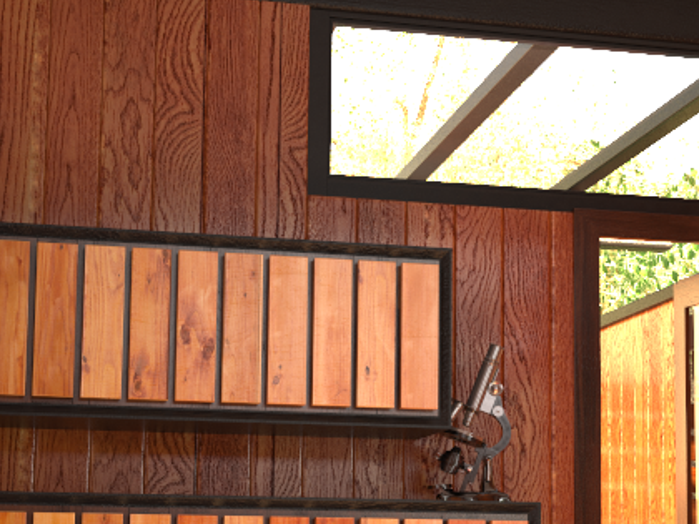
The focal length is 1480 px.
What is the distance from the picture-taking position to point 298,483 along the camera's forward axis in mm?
3315

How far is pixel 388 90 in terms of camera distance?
3570 millimetres

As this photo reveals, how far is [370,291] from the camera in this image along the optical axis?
311cm

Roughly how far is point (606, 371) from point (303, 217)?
7.22 ft

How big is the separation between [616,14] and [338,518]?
1497mm

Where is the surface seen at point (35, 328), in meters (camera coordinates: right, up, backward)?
(-0.62, -0.13, -2.95)

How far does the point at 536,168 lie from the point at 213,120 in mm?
789

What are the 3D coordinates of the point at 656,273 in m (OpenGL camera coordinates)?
(2.49, -0.10, -11.97)

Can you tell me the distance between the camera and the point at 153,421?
3.03 metres

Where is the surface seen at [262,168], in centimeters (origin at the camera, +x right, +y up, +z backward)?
(-20, 21, -344)

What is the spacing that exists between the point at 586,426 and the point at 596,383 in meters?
0.11

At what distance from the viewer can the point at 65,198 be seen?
334 centimetres

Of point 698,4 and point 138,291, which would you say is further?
point 698,4

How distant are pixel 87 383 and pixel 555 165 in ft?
4.31

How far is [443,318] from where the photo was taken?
316 centimetres

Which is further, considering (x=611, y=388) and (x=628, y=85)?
(x=611, y=388)

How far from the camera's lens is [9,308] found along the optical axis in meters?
2.95

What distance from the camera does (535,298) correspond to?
352cm

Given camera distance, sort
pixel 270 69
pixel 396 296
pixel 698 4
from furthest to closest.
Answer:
pixel 698 4, pixel 270 69, pixel 396 296

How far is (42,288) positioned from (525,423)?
3.87 ft

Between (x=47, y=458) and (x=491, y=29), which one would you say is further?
(x=491, y=29)

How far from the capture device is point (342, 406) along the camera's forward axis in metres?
3.06

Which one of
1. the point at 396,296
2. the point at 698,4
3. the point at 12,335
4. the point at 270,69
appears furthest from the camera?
the point at 698,4
